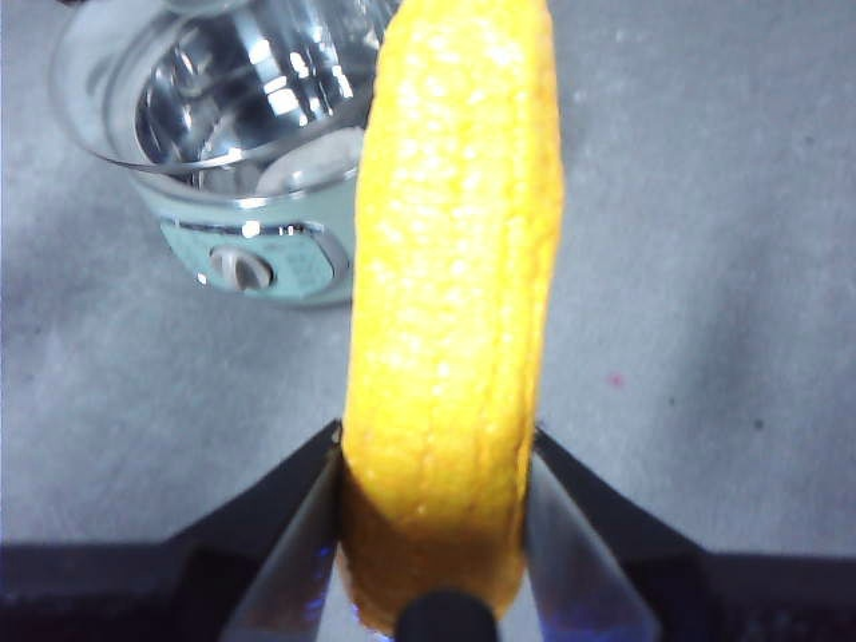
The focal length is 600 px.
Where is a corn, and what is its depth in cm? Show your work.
Position in the image: (454, 308)
Edges: (353, 309), (545, 323)
Size in pixels = √((545 - 353)² + (323 - 309)²) = 193 px
Real size ≈ 3.3 cm
Distance from the camera = focal length × real size / size in pixels = 600 × 3.3 / 193 = 10.3 cm
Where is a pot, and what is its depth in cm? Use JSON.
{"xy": [249, 202], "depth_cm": 34.9}
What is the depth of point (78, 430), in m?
0.441
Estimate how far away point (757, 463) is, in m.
0.373
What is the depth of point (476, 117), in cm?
9.7
